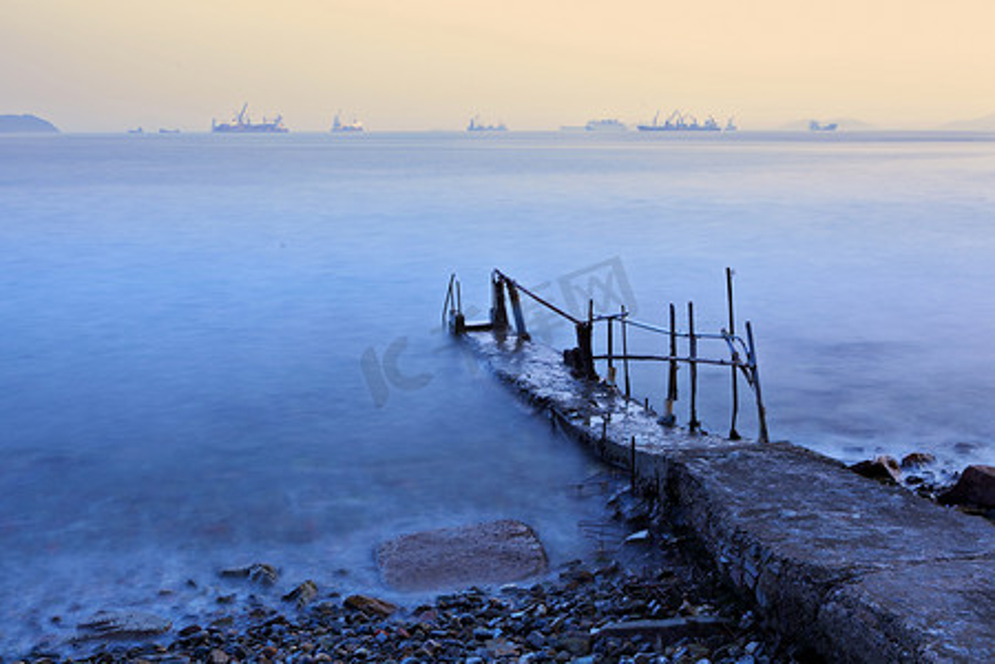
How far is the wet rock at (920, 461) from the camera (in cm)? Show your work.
Edges: (900, 461), (935, 458)
Physical size ≈ 38.3 cm
Size in the image = √((935 − 900)² + (461 − 458)²) = 35 px
Focal length ≈ 920 px
Depth = focal length × physical size / size in the image = 920 × 38.3 / 35 = 1006.7 cm
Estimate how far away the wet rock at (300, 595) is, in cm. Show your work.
Edges: (285, 602), (314, 582)
Physical size ≈ 27.9 cm
Size in the image = √((314 − 285)² + (602 − 582)²) = 35 px
Depth = focal length × physical size / size in the image = 920 × 27.9 / 35 = 733.4 cm
